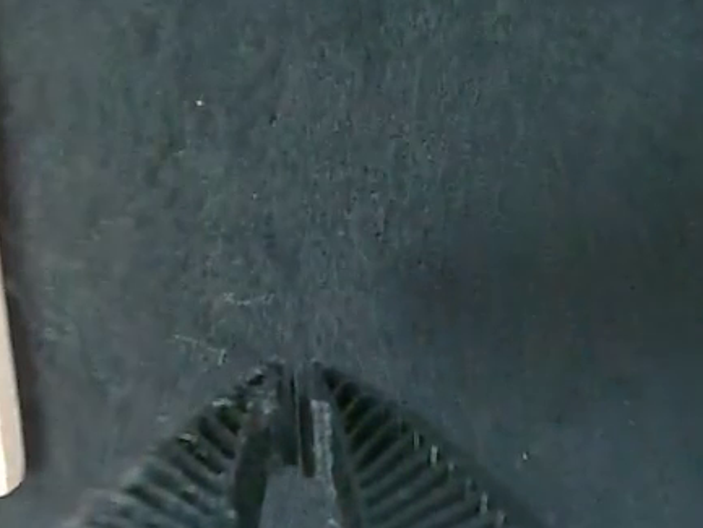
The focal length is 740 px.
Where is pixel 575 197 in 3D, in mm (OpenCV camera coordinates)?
(47, -14, 156)

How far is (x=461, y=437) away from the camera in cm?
16.3

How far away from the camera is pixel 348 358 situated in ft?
0.525

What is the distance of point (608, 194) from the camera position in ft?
0.510

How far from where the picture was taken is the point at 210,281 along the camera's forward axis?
0.516 feet

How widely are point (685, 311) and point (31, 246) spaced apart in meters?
0.140

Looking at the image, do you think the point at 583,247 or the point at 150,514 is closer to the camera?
the point at 150,514

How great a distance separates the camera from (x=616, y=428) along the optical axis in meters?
0.164

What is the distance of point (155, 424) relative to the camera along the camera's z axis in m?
0.161

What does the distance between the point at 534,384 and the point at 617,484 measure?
31 mm

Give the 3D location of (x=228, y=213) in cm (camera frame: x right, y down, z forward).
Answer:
(-2.6, -1.1, 15.5)

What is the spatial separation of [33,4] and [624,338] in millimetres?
141

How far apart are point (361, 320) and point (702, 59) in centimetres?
8.7

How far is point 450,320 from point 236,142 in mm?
59

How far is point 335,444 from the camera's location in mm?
113

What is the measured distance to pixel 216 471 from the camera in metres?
0.101

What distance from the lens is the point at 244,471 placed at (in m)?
0.105

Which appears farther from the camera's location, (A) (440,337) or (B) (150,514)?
(A) (440,337)

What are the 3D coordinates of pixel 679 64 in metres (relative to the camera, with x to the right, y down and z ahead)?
(0.066, -0.040, 0.151)

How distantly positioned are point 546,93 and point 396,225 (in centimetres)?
4.0
